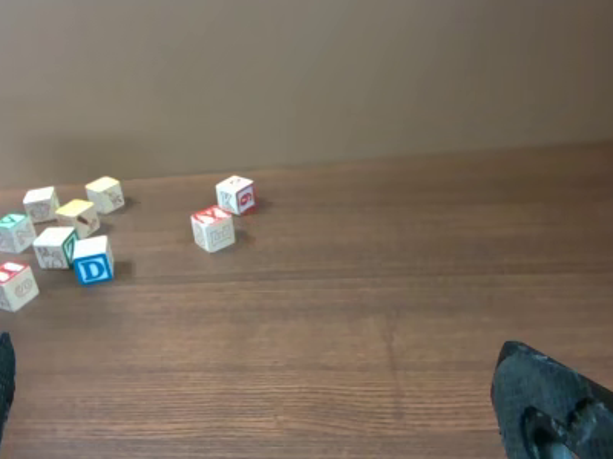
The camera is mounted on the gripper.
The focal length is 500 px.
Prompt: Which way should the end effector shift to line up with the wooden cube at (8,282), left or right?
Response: Left, that's it.

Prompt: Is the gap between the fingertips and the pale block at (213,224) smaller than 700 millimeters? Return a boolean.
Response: True

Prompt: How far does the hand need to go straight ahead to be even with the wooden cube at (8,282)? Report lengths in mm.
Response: Looks like 268 millimeters.

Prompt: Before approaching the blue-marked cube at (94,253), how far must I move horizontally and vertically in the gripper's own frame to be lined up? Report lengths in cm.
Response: Go 14.3 centimeters to the left and 16.7 centimeters down.

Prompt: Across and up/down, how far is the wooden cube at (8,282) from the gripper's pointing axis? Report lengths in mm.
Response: The sideways and vertical offset from the gripper's axis to the wooden cube at (8,282) is 207 millimeters to the left and 177 millimeters down.

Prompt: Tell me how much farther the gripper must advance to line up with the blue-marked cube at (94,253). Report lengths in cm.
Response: It's 29.8 centimeters.

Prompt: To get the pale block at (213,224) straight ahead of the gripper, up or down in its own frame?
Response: In gripper coordinates, pointing straight at the pale block at (213,224) requires the gripper to move down.

